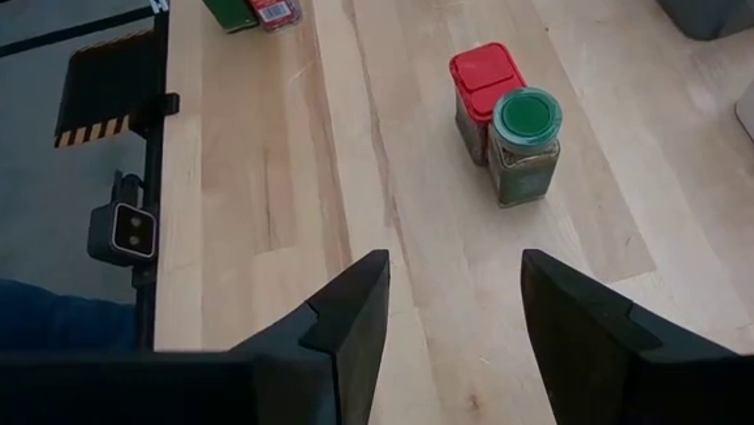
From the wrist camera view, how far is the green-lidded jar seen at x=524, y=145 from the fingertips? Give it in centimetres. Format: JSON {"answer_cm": 17.5}
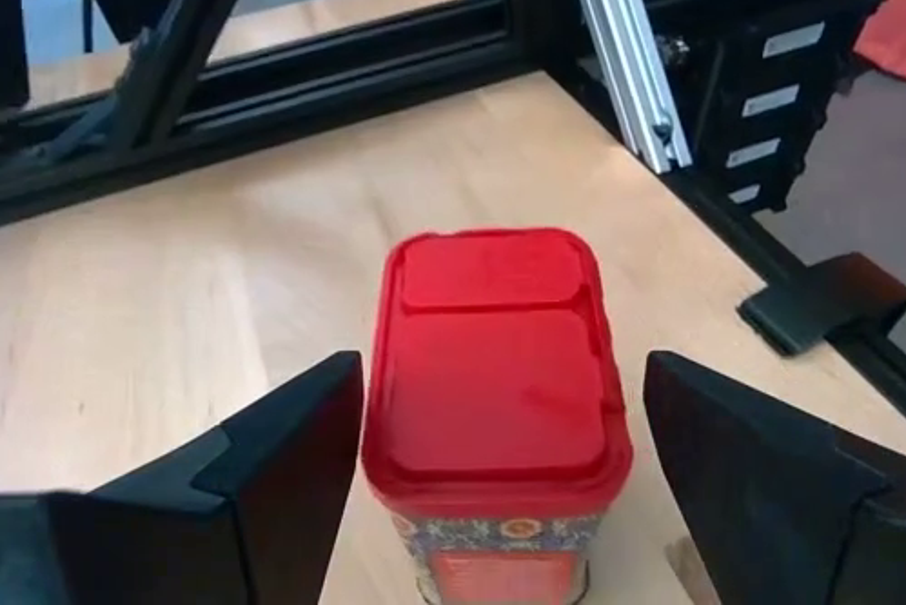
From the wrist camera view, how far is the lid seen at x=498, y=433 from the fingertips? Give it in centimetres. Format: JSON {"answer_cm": 1.2}
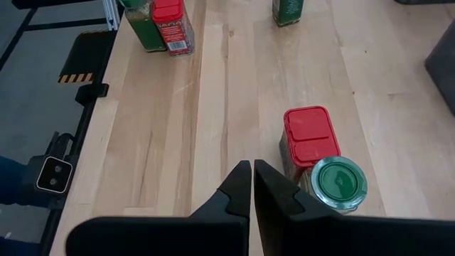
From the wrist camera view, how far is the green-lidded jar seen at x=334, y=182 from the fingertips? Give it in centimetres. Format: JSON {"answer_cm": 11.3}
